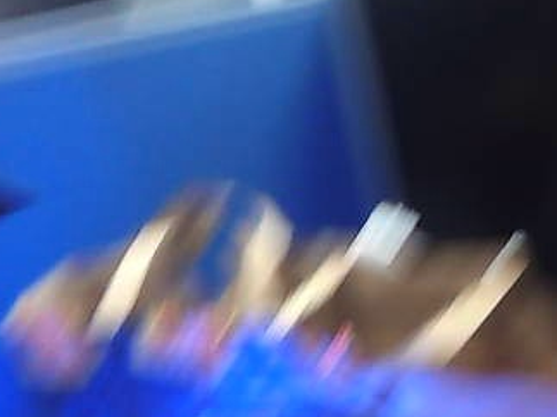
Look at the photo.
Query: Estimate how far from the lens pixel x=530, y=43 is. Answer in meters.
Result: The camera is separated from pixel x=530, y=43 by 0.557 m.
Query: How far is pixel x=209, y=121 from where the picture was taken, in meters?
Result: Pixel x=209, y=121 lies at roughly 0.846 m from the camera.
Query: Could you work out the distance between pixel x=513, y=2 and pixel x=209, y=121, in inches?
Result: The vector from pixel x=513, y=2 to pixel x=209, y=121 has a length of 15.0 in.
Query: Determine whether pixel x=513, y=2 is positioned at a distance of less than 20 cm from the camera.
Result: no
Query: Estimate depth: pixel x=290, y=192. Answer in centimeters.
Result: The camera sees pixel x=290, y=192 at a depth of 91.3 cm.
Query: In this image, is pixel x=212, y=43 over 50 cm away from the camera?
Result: yes
